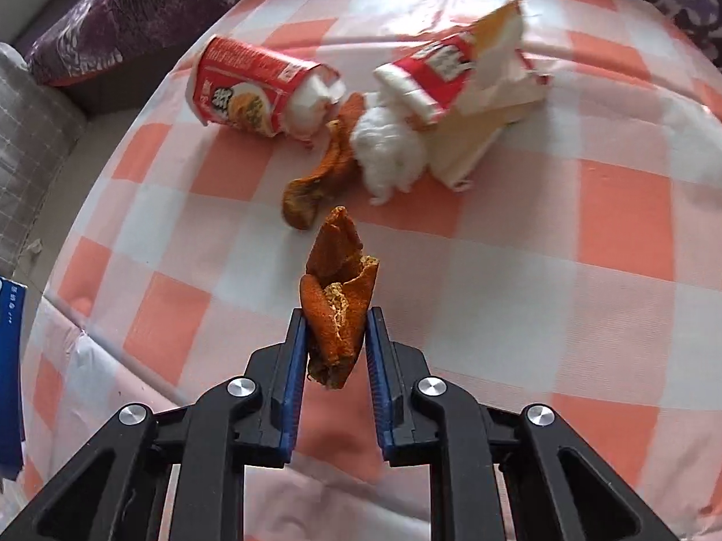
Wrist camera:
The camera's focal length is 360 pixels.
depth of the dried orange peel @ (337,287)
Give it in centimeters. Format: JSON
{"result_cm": 11.5}

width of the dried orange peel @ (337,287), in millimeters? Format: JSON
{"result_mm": 23}

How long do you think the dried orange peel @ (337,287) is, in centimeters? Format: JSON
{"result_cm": 5.5}

